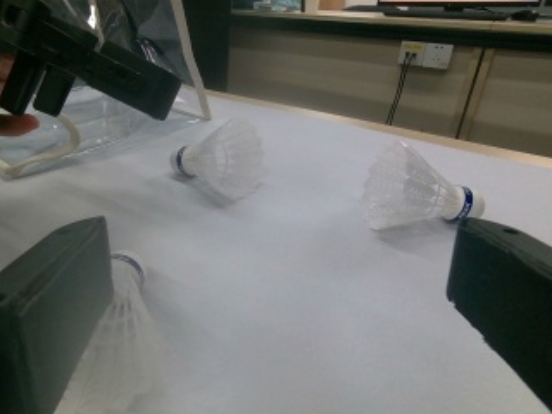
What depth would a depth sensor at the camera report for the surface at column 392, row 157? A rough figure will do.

271 millimetres

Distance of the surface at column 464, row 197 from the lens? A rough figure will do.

267 millimetres

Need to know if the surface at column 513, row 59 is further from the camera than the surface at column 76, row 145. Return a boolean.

True

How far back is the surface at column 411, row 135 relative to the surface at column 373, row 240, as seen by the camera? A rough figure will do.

252 millimetres

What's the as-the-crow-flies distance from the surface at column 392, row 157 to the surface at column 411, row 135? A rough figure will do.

265 millimetres

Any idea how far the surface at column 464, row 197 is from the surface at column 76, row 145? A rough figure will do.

332 millimetres

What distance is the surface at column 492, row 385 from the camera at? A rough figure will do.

168 millimetres

